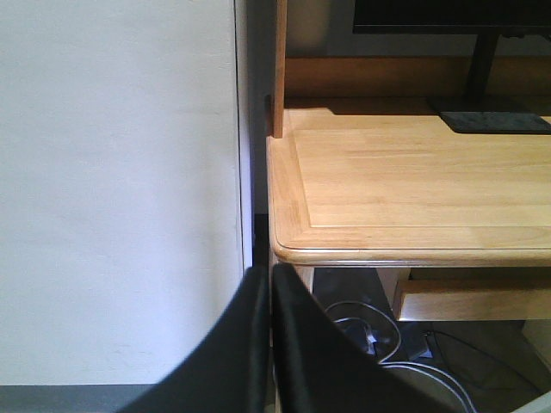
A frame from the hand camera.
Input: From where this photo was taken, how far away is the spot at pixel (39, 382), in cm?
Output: 99.1 centimeters
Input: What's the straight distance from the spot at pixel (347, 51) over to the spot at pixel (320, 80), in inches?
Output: 3.2 inches
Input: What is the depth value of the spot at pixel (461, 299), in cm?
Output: 49.8 centimeters
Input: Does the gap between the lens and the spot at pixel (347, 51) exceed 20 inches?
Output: yes
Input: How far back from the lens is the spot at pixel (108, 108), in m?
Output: 0.669 meters
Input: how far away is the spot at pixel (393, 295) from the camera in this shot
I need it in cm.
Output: 51.4 centimeters
